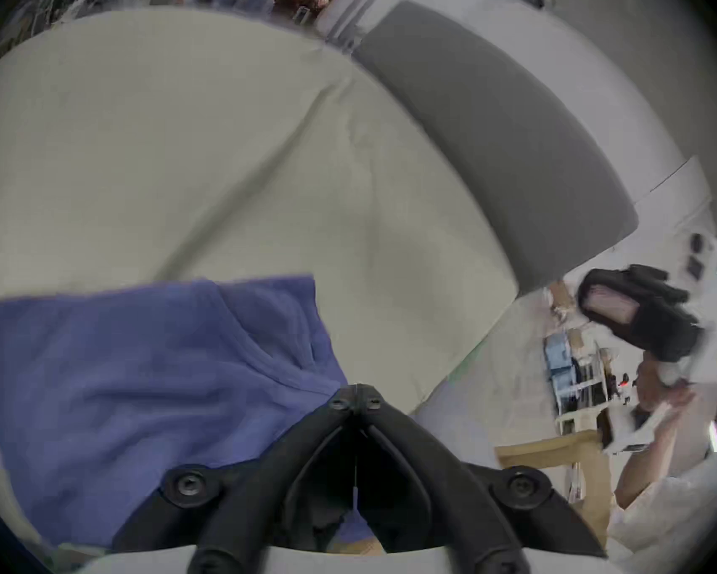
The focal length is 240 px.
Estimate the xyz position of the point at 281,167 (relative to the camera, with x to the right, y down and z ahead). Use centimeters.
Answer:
(-12.4, -19.2, 34.2)

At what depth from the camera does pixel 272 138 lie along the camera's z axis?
1.141 ft

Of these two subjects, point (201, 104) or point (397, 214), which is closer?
point (201, 104)

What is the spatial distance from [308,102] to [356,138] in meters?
0.16

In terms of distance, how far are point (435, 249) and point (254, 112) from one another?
0.48 meters

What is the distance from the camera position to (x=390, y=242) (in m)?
0.43

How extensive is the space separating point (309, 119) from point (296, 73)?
12.83 inches

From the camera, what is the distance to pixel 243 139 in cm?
30.7

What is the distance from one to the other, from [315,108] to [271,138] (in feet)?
0.81

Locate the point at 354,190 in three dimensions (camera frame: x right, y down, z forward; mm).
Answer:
(-8, -183, 428)

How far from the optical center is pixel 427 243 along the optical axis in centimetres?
50.6

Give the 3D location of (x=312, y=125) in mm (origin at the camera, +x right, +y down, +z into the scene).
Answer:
(-101, -357, 445)

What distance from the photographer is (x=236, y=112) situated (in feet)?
1.05

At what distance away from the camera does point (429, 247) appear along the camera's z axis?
19.84 inches

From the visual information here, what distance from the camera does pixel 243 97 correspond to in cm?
35.1

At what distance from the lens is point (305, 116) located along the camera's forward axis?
0.45 metres

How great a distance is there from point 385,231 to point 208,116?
380 millimetres

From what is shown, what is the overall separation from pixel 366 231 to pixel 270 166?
0.20 metres

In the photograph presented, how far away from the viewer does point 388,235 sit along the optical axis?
0.44 m

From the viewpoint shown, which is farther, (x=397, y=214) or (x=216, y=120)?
(x=397, y=214)
